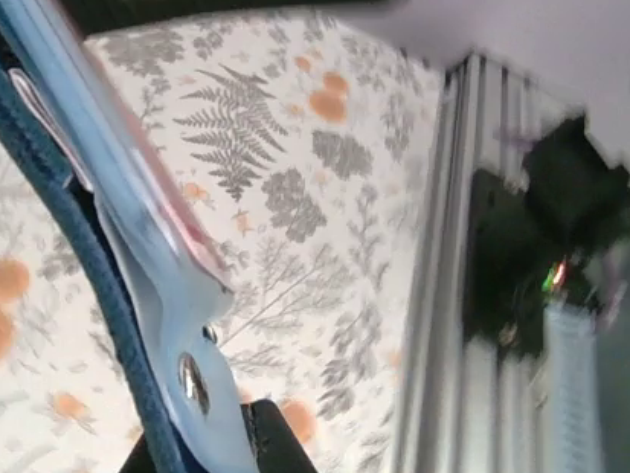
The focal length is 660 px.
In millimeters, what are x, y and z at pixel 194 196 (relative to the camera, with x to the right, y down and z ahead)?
(-93, -31, 496)

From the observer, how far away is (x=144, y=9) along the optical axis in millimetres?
131

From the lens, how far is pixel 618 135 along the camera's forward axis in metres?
0.48

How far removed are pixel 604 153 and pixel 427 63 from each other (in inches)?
12.10

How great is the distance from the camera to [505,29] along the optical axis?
0.79m

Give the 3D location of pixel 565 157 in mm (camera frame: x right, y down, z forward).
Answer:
(179, -58, 510)

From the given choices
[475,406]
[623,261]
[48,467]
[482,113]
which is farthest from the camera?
[482,113]

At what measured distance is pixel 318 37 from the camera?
27.36 inches

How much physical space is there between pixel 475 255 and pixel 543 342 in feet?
0.28

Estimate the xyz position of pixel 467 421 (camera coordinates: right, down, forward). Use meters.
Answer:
(0.104, 0.129, 0.494)

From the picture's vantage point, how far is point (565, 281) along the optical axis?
0.62 m

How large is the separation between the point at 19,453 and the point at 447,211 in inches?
16.54

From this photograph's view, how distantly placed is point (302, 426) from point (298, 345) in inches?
2.24

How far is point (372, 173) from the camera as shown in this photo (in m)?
0.61

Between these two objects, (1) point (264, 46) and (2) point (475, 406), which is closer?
(2) point (475, 406)

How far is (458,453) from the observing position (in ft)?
1.56

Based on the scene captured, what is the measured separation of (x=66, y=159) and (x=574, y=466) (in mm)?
530

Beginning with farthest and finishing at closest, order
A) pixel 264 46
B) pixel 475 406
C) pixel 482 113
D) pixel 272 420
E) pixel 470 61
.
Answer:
pixel 470 61, pixel 482 113, pixel 264 46, pixel 475 406, pixel 272 420

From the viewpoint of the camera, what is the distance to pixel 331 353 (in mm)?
475

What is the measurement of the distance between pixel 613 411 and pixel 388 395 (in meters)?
0.20

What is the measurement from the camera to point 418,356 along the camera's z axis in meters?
0.51

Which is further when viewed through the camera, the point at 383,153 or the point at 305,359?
the point at 383,153

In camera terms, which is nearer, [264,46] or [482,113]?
[264,46]
